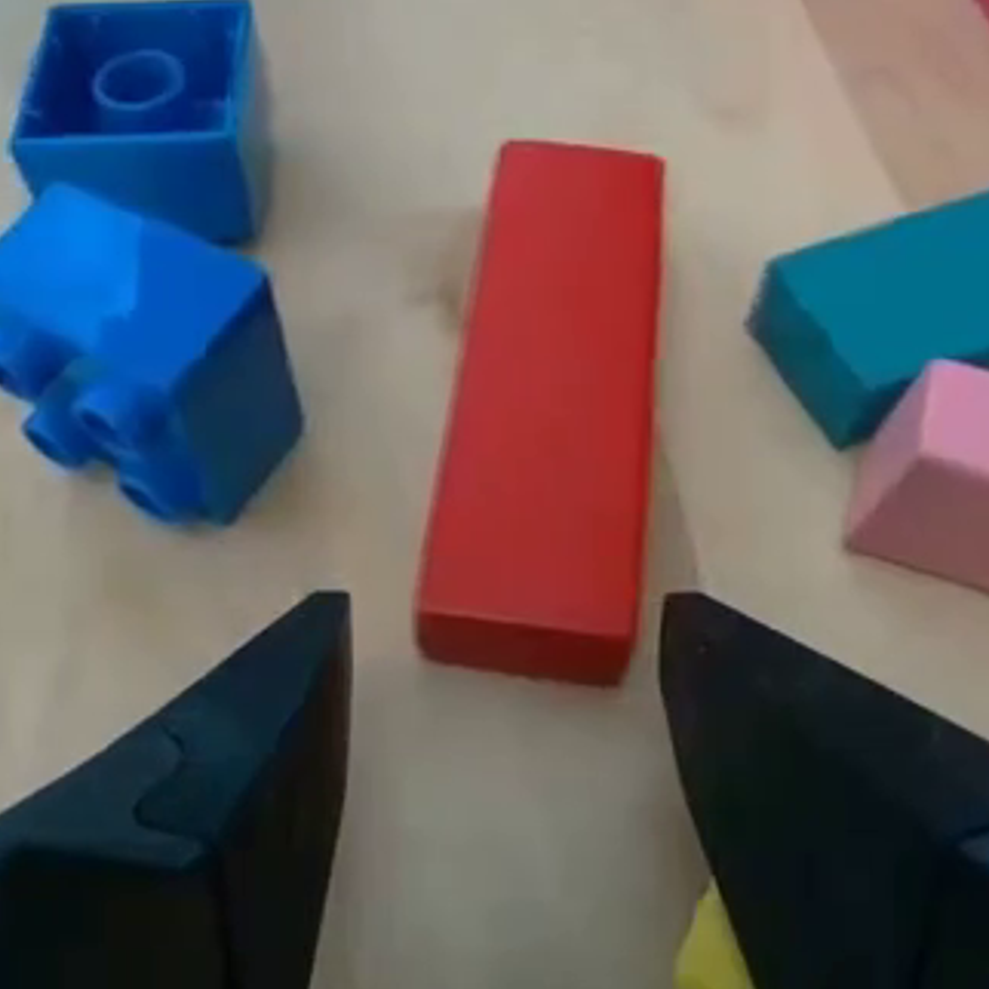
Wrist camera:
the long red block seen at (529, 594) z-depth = 10.9 centimetres
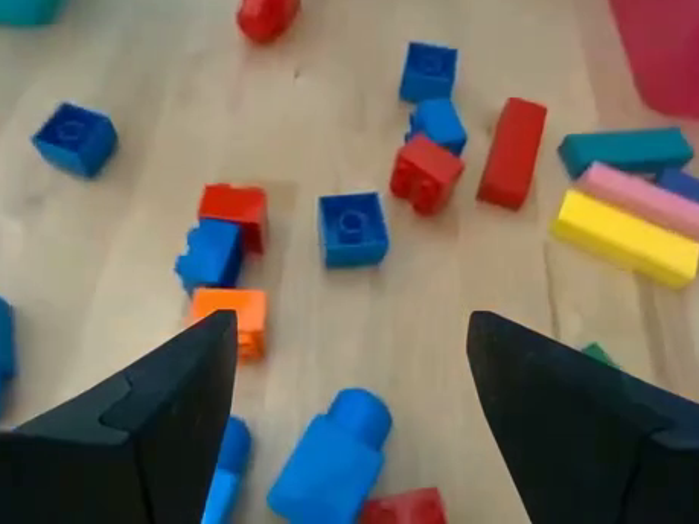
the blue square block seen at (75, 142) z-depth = 27.6 centimetres
